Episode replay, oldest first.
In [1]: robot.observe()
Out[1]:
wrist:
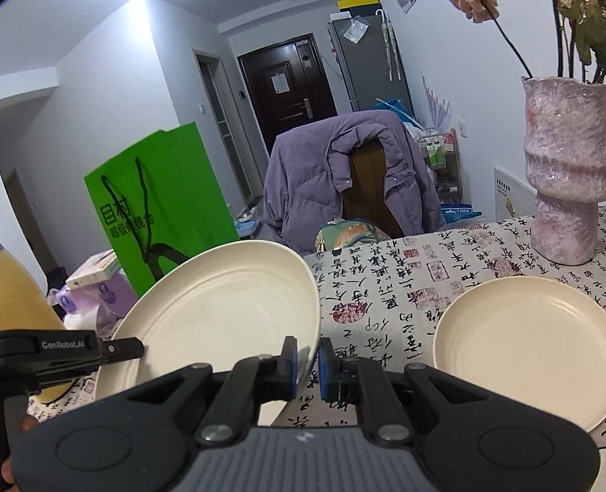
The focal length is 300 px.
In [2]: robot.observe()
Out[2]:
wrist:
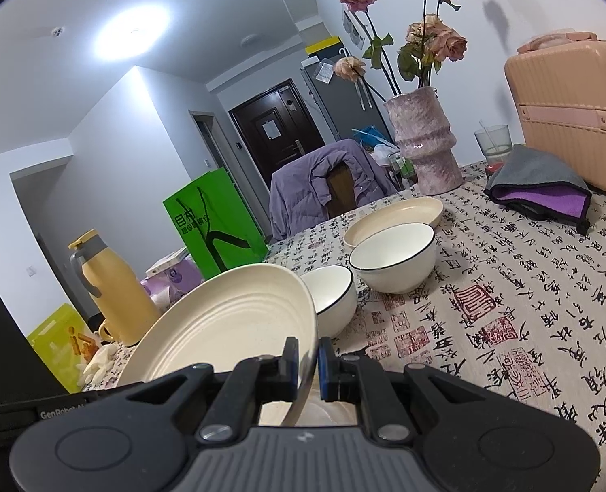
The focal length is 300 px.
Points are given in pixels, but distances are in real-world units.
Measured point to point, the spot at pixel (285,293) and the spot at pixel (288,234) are 1.236 metres apart.
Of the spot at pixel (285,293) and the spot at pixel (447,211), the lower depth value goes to the spot at pixel (285,293).
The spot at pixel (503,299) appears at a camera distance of 0.260 metres.
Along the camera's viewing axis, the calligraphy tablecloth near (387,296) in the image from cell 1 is 0.362 metres out.
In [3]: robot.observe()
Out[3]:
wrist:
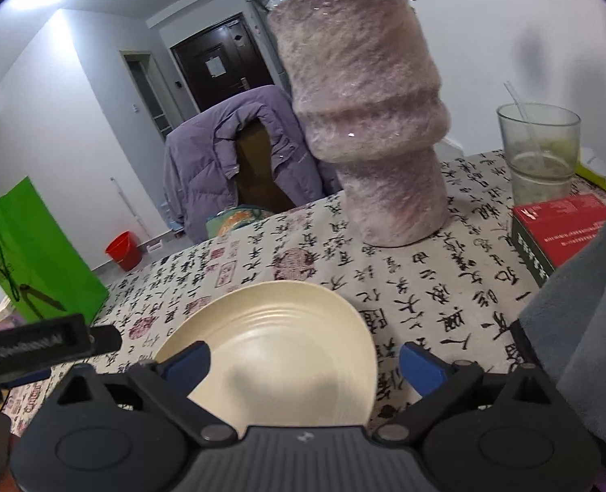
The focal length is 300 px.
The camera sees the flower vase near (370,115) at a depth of 0.206 metres.
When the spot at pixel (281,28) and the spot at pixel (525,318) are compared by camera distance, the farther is the spot at pixel (281,28).
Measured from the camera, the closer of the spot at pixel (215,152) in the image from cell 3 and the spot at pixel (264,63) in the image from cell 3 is the spot at pixel (215,152) in the image from cell 3.
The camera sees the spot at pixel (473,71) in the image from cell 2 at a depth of 0.768 metres.
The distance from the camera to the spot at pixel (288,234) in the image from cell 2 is 1.430 metres.
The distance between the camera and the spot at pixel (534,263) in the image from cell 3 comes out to 0.184 metres.
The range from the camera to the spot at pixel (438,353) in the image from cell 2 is 0.245 metres.
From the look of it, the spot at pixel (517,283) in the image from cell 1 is 0.271 metres from the camera.
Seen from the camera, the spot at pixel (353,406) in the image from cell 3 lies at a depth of 0.167 metres.
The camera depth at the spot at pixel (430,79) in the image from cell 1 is 1.753 metres.
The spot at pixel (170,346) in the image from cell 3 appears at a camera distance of 0.247 metres.
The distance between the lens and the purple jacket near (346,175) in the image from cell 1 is 0.980 metres.
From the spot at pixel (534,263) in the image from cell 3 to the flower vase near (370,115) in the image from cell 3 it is 0.171 metres.
